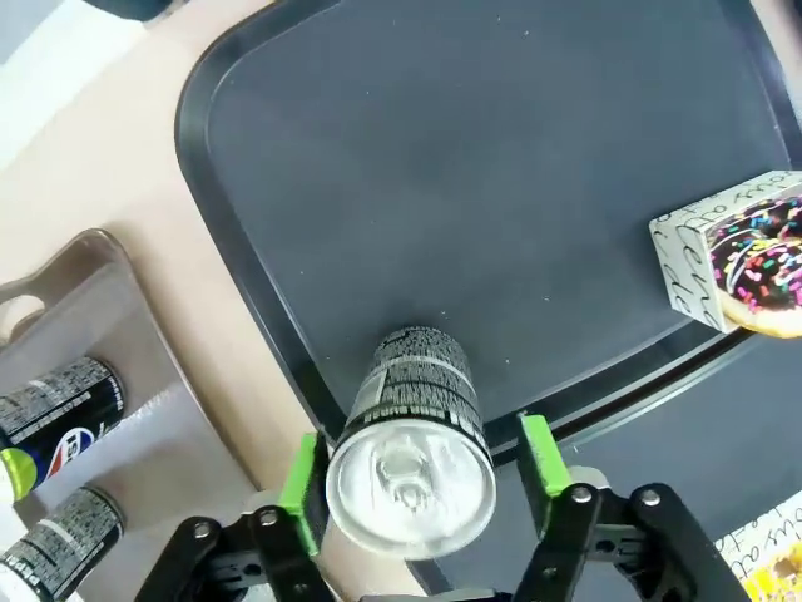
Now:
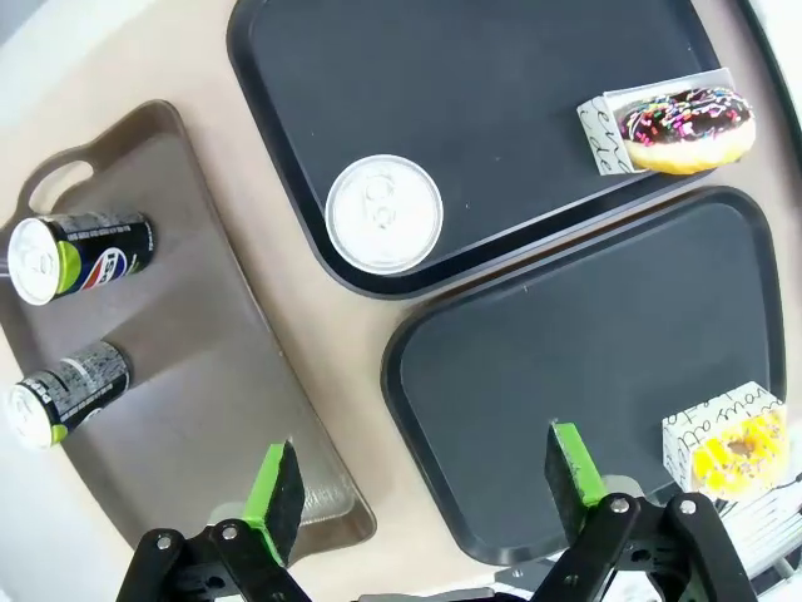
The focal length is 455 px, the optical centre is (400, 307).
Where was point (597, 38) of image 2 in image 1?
[673, 119]
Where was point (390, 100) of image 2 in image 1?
[402, 224]
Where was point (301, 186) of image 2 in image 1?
[291, 339]
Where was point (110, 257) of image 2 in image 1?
[71, 441]
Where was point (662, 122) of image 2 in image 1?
[775, 279]
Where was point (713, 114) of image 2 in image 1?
out of view
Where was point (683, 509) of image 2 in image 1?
on the gripper
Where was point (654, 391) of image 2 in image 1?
[704, 523]
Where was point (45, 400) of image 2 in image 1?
[33, 582]
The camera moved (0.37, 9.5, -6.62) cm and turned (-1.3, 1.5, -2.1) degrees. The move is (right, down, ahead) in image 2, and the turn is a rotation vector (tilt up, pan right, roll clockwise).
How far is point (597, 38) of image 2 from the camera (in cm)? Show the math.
In image 1: (673, 119)
Lens distortion: too large to triangulate
Estimated depth: about 26.9 cm
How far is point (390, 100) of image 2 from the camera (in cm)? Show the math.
In image 1: (402, 224)
Lens distortion: too large to triangulate
Estimated depth: about 29.1 cm
